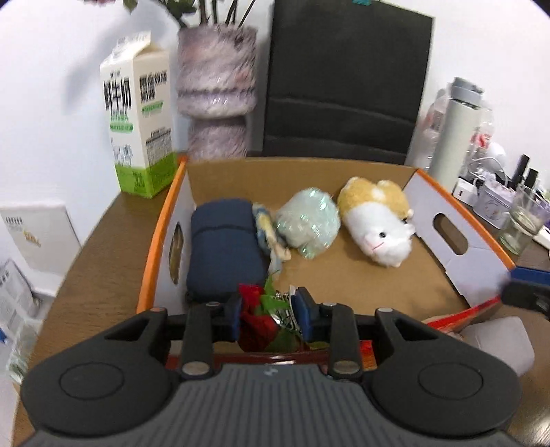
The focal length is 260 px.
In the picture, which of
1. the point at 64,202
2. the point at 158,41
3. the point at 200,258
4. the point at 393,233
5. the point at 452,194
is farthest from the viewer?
the point at 64,202

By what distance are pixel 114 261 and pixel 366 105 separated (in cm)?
41.2

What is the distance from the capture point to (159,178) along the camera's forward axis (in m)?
0.342

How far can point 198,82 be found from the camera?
0.312 meters

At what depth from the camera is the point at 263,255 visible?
221mm

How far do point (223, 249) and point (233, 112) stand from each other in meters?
0.234

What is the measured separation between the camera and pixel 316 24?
10.97 inches

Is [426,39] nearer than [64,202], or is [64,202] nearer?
[426,39]

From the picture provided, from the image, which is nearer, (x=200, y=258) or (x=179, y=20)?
(x=200, y=258)

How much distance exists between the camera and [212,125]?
37.2 cm

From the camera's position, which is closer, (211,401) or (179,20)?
(211,401)

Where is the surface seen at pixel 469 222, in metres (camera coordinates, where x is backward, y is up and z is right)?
(-0.236, 0.008, 0.231)

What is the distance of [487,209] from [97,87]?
833 millimetres

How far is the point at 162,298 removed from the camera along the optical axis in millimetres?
154

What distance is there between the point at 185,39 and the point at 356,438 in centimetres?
41.9

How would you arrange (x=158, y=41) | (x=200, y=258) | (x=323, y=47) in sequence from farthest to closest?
(x=158, y=41) → (x=323, y=47) → (x=200, y=258)

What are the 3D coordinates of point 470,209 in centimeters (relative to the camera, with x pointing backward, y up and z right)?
(-40.3, 4.2, 40.2)

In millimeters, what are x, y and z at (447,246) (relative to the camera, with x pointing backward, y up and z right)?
(-259, -20, 214)

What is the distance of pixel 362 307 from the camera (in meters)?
0.218

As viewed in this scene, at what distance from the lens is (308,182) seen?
1.016 feet

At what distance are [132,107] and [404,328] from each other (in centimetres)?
33.5

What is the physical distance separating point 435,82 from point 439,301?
47.0cm

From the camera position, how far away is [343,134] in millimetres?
385
